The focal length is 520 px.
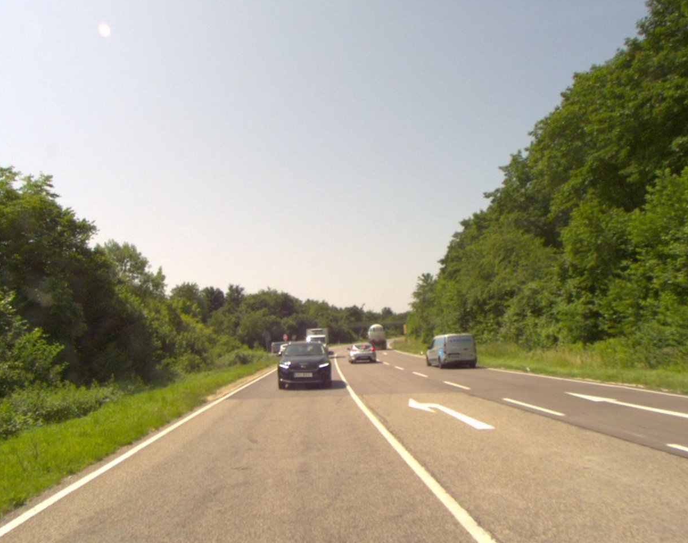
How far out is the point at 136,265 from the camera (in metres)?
43.8

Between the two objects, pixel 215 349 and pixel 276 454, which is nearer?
pixel 276 454

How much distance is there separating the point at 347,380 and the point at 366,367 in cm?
939

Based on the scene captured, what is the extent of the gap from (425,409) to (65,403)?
8711 mm

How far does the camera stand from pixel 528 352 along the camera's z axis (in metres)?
34.4

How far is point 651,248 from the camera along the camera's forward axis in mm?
21272

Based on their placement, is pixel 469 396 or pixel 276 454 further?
pixel 469 396

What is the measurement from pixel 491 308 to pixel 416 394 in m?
27.4

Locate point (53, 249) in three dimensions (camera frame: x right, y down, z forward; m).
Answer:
(-12.66, -0.93, 21.82)

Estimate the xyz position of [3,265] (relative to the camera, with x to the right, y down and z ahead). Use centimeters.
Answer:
(-1364, -24, 1976)

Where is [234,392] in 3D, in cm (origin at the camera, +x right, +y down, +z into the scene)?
(-409, 447, 1838)

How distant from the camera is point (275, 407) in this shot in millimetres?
13226

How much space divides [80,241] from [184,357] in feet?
34.4

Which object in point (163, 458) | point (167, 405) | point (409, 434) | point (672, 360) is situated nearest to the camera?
point (163, 458)

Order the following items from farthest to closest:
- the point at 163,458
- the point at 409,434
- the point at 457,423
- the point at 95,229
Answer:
the point at 95,229 > the point at 457,423 > the point at 409,434 > the point at 163,458

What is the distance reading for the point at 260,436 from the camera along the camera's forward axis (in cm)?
904

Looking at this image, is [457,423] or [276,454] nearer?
[276,454]

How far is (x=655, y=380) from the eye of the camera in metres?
16.1

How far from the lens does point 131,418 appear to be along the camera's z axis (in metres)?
11.3

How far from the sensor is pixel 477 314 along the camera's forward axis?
46.7 m

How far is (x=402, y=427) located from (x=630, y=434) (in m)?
3.78

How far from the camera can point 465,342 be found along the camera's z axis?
81.0 ft

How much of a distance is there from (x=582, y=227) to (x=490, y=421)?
17350 mm
